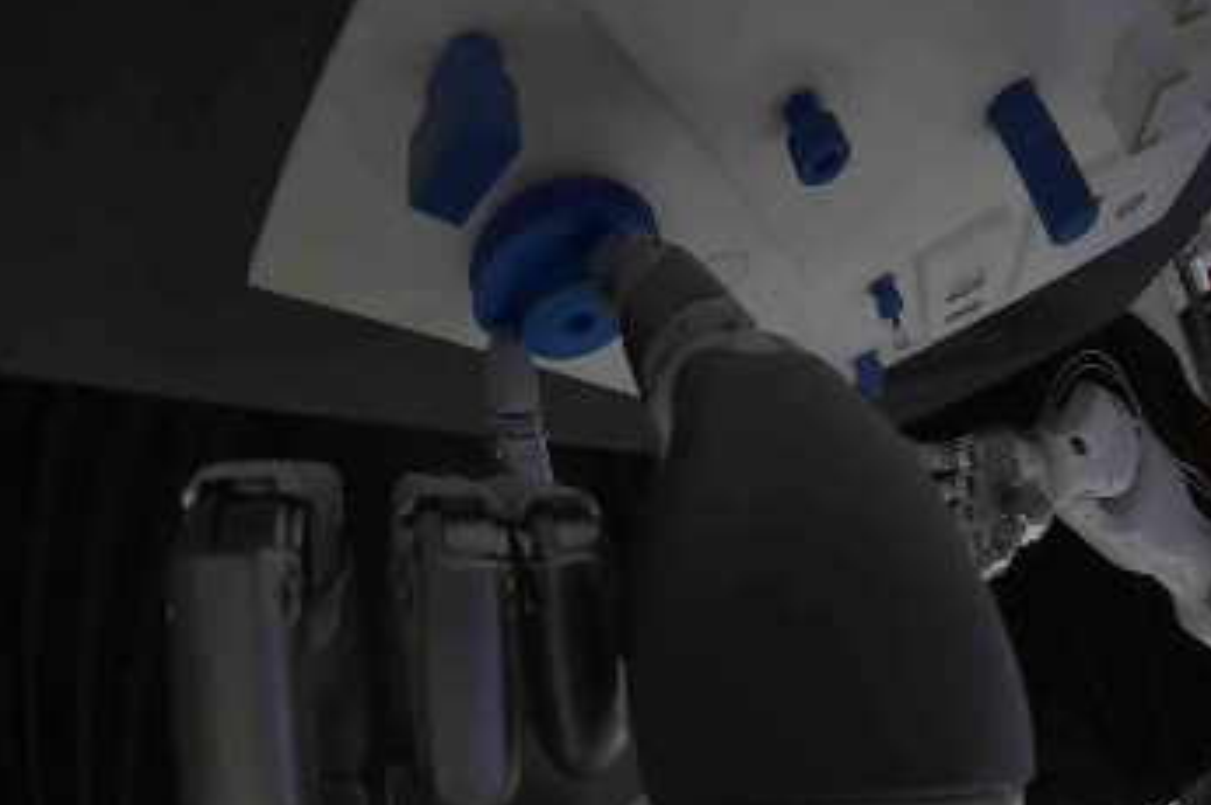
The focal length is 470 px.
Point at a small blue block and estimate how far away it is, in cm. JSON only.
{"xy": [467, 124], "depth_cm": 6.9}
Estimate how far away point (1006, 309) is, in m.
0.309
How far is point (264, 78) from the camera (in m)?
0.073
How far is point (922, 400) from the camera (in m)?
0.518
